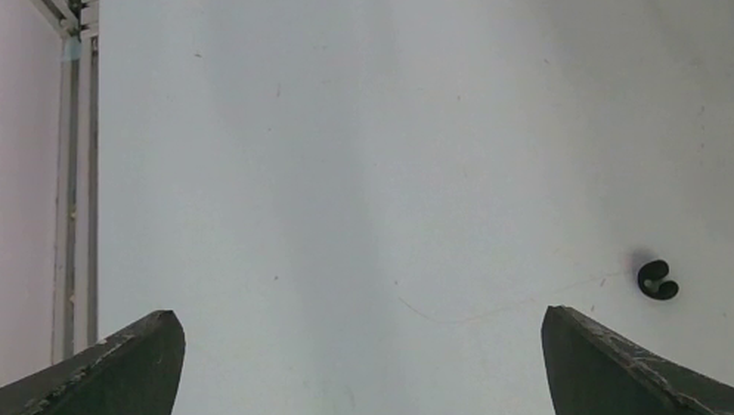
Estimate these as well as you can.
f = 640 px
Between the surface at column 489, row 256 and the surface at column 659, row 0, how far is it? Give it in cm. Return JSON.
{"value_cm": 25.9}
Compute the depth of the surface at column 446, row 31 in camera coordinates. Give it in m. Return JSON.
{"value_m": 0.541}
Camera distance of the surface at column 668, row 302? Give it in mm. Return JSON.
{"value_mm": 414}
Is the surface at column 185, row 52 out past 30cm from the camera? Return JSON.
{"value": true}
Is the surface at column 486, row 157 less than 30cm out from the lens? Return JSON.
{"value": false}
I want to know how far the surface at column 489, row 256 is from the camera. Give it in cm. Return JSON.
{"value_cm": 44.8}
